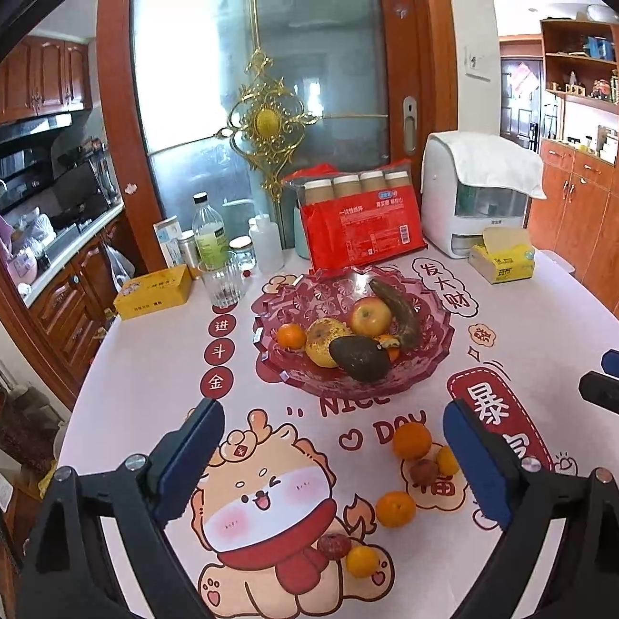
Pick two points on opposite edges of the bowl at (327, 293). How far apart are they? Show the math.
True size ≈ 26.7 cm
Edges: (254, 338), (453, 329)
Size in pixels = √((453 − 254)² + (338 − 329)²) = 199 px
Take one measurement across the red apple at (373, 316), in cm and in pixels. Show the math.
True size ≈ 6.2 cm
Edges: (350, 313), (392, 320)
Size in pixels = √((392 − 350)² + (320 − 313)²) = 43 px
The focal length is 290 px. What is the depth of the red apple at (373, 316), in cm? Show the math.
Depth = focal length × true size / size in pixels = 290 × 6.2 / 43 = 41.8 cm
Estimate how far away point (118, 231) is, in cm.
157.9
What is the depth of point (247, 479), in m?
0.300
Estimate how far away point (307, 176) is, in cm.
53.1
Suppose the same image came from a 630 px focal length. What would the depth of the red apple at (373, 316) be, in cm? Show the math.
Depth = focal length × true size / size in pixels = 630 × 6.2 / 43 = 90.8 cm
